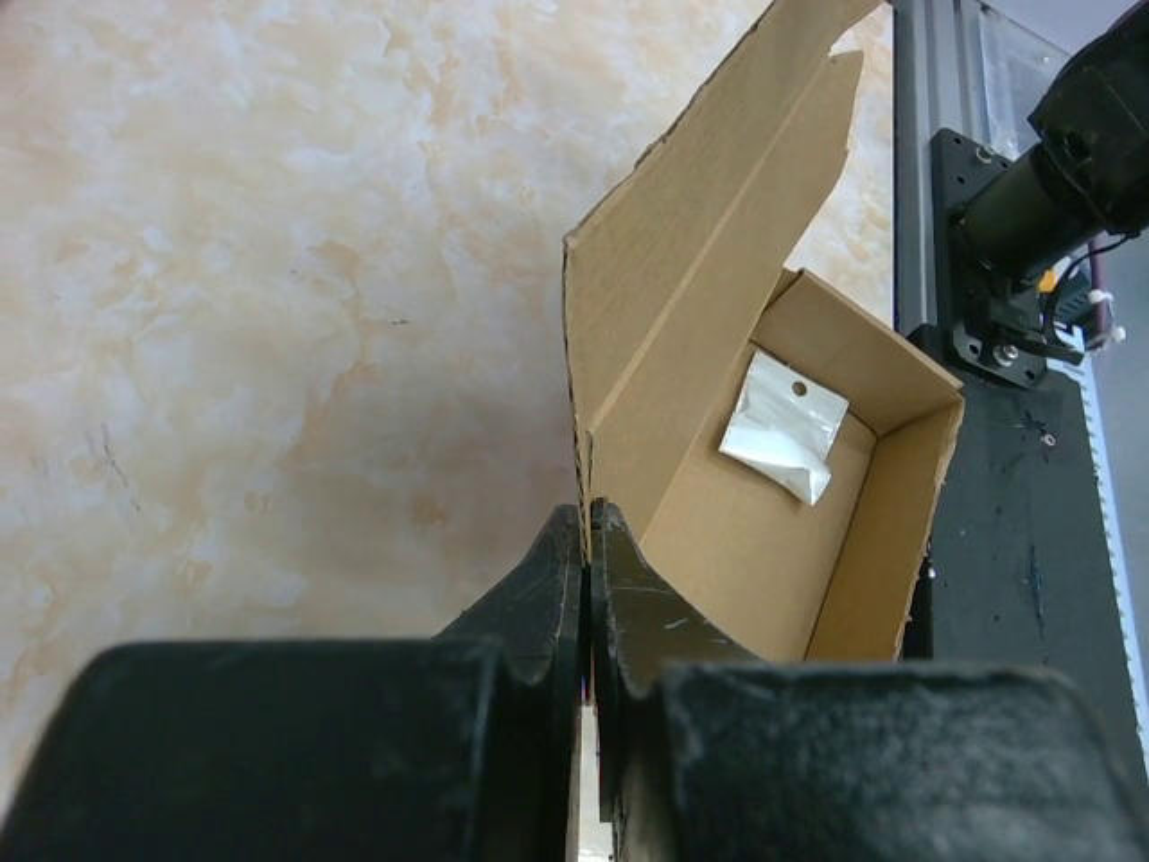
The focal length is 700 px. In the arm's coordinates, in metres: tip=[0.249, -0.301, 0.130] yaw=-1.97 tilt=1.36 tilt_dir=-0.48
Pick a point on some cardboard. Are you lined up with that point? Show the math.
Cardboard: at (589, 516)
Going straight down, the gripper lands at: (488, 629)
Offset right in the picture ~ -0.004 m
Offset up in the picture ~ -0.004 m
Picture right, in the arm's axes = (cos(yaw), sin(yaw)) = (cos(-1.97), sin(-1.97)) = (-0.389, -0.921)
Picture up, in the arm's axes = (-sin(yaw), cos(yaw)) = (0.921, -0.389)
Move = offset right * picture right + offset up * picture up = -0.004 * (-0.389, -0.921) + (-0.004) * (0.921, -0.389) = (-0.002, 0.005) m
Target = tip + move = (0.249, -0.301) + (-0.002, 0.005) = (0.247, -0.296) m
Length of the move = sqrt((-0.002)**2 + 0.005**2) = 0.005 m
Lined up (within 0.02 m)? 0.005 < 0.02, so yes
